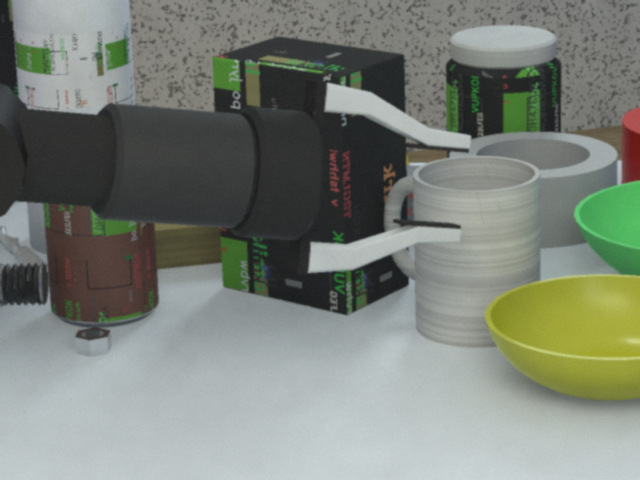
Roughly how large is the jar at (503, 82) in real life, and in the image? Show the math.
Actual span ≈ 8.0 cm
Endpoints: (446, 82), (560, 82)
Apparent span = 560 - 446 = 114 px
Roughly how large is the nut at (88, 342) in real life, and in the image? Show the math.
Actual span ≈ 2.0 cm
Endpoints: (75, 342), (110, 342)
Apparent span = 110 - 75 = 35 px
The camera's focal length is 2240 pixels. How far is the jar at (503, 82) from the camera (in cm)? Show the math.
Distance from the camera = focal length * actual span / apparent span = 2240 * 8.0 / 114 = 157.2 cm
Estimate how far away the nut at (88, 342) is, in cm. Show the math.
Distance from the camera = focal length * actual span / apparent span = 2240 * 2.0 / 35 = 128.0 cm
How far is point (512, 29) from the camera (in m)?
1.606
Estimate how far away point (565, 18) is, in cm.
461.1
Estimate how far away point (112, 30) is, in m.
1.441
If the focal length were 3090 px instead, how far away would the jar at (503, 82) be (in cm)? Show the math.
Distance from the camera = focal length * actual span / apparent span = 3090 * 8.0 / 114 = 216.8 cm
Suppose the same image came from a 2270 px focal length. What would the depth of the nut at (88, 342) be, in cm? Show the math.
Distance from the camera = focal length * actual span / apparent span = 2270 * 2.0 / 35 = 129.7 cm
